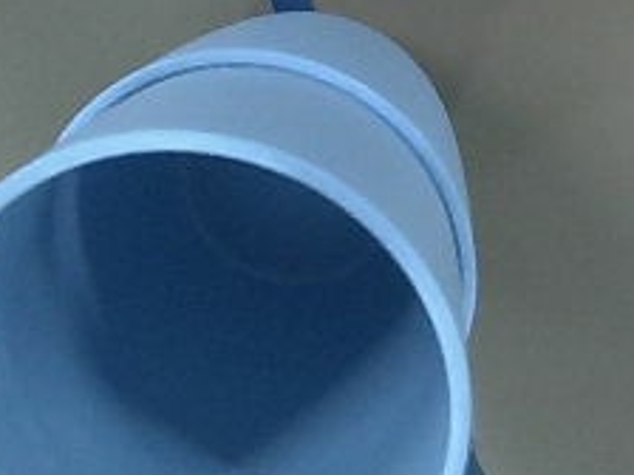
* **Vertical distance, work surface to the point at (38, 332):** 4 inches.
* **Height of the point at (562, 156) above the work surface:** 0 inches.
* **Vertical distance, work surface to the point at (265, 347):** 2 inches.
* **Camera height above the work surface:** 12 inches.
